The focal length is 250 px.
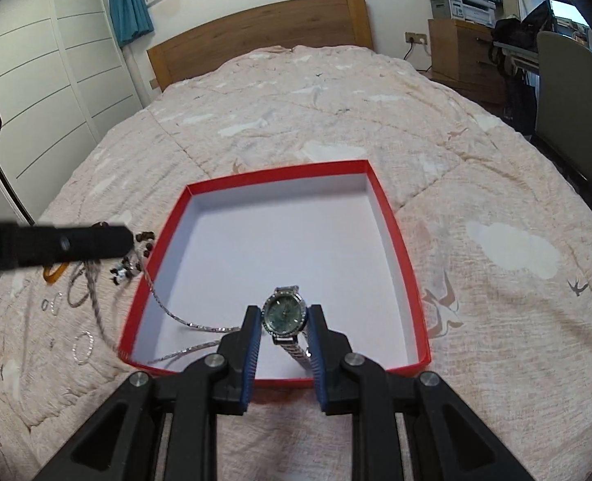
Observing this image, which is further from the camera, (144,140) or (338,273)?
(144,140)

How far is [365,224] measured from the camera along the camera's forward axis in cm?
23.4

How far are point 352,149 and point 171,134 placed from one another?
547 millimetres

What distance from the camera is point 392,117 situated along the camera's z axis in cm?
41.2

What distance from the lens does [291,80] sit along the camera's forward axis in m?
0.800

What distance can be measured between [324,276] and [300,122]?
1.219 ft

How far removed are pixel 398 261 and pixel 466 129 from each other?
1.130 feet

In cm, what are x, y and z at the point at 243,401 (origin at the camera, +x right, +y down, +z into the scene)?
(-1.6, 4.9, 6.4)

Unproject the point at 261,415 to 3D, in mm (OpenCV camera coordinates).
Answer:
(-20, 107, 126)

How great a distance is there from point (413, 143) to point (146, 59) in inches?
83.23

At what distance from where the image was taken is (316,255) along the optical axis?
21.8 centimetres

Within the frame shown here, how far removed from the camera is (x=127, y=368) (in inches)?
6.22

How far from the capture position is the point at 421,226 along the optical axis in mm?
209

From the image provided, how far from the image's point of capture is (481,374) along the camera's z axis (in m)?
0.112

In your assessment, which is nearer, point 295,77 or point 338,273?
point 338,273

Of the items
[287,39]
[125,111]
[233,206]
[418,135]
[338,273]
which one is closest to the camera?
[338,273]

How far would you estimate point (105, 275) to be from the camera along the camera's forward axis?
0.247 meters

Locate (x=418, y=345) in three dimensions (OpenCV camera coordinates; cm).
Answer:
(7.4, 6.2, 12.8)

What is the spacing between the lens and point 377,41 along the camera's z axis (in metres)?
1.238

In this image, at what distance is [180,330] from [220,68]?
1.474 meters

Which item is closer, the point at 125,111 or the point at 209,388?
the point at 209,388

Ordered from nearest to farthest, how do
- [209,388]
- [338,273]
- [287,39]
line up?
[209,388], [338,273], [287,39]

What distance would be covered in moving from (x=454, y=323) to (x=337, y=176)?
0.181 meters
